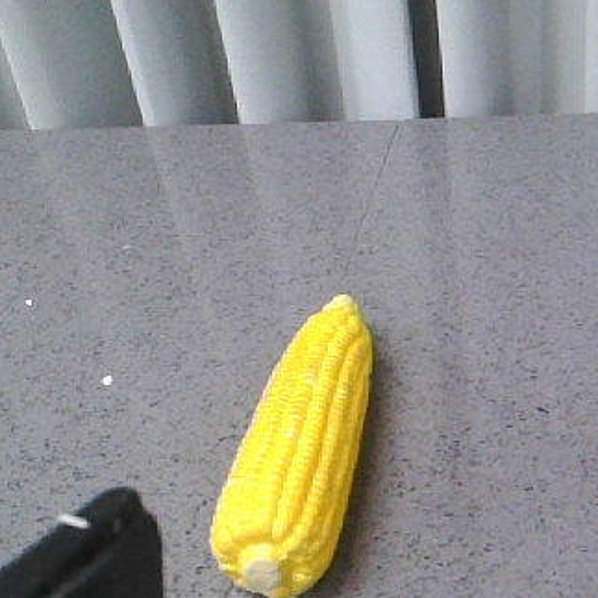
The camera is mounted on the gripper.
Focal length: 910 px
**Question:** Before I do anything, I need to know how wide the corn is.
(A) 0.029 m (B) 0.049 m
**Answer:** B

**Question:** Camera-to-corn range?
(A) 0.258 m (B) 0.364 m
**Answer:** B

